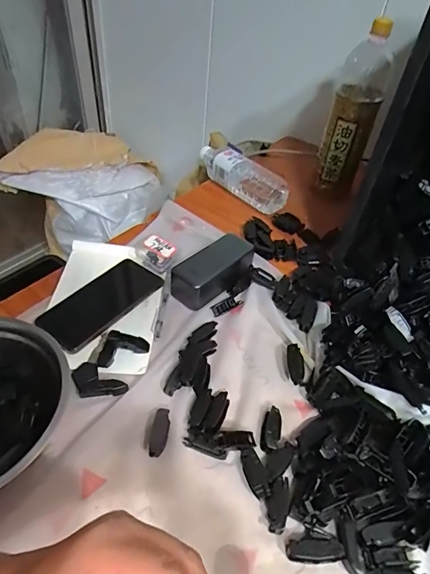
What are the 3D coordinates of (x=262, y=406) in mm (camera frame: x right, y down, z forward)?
(55, 138, 452)

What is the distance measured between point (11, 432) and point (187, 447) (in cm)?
17.6

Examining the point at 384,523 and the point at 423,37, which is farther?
the point at 423,37

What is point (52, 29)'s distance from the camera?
1.04 meters

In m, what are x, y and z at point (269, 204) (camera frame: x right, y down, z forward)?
(0.098, -0.145, 0.709)

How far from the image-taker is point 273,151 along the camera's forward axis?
863 mm

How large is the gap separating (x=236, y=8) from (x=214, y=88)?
0.18 m

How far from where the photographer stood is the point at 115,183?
3.759 ft

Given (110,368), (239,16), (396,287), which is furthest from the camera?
(239,16)

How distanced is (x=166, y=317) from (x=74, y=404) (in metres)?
0.16

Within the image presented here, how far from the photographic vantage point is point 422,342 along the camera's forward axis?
49.1 centimetres

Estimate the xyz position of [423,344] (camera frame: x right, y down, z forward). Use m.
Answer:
(0.260, 0.071, 0.490)

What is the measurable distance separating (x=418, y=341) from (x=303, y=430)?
190 millimetres

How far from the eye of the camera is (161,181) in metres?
1.27

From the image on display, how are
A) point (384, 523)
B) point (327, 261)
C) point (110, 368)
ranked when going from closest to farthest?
point (384, 523), point (110, 368), point (327, 261)

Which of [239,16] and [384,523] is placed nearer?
[384,523]

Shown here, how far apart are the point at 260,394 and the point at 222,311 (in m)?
0.13

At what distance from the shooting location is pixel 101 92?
1.26 metres

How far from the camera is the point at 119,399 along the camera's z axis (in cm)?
43.7

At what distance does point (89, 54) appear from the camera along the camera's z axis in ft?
3.67

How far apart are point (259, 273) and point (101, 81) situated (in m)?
0.99

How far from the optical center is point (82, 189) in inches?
43.75

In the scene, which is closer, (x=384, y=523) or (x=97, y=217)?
(x=384, y=523)
